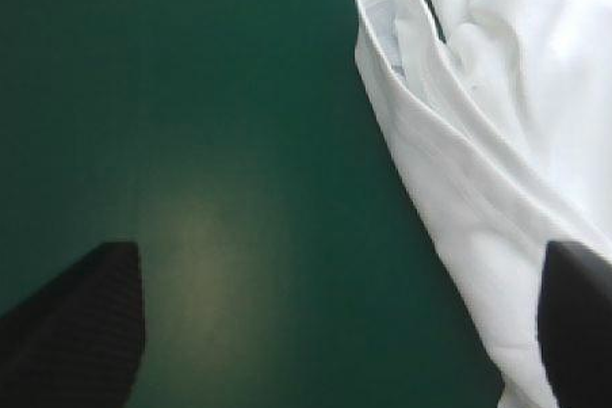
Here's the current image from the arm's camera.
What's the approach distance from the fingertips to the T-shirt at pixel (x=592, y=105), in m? 0.177
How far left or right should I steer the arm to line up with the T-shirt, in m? 0.112 to the right
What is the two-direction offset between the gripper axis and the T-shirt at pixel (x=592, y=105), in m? 0.112 to the right and 0.030 down
